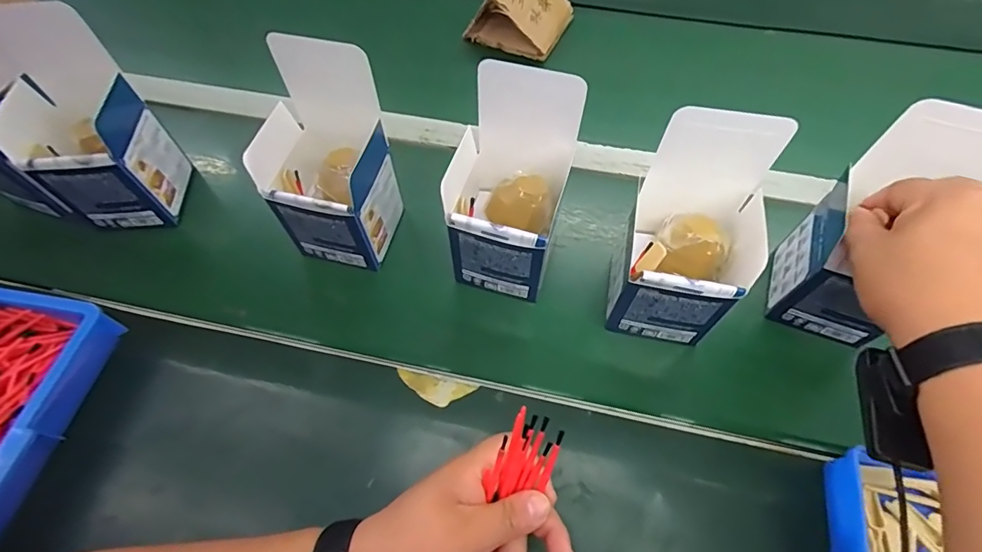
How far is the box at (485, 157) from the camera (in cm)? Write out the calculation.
Opposite edges: (537, 67), (481, 289)
Real size ≈ 18.7 cm
Apparent size = √((537 - 481)² + (289 - 67)²) = 229 px
Focal length ≈ 480 px
Depth = focal length · real size / apparent size = 480 · 18.7 / 229 = 39.2 cm
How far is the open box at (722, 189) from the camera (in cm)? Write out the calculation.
Opposite edges: (720, 109), (668, 341)
Real size ≈ 19.4 cm
Apparent size = √((720 - 668)² + (341 - 109)²) = 238 px
Depth = focal length · real size / apparent size = 480 · 19.4 / 238 = 39.1 cm
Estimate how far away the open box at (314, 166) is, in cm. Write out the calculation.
Opposite edges: (324, 40), (324, 260)
Real size ≈ 19.3 cm
Apparent size = 260 - 40 = 220 px
Depth = focal length · real size / apparent size = 480 · 19.3 / 220 = 42.1 cm
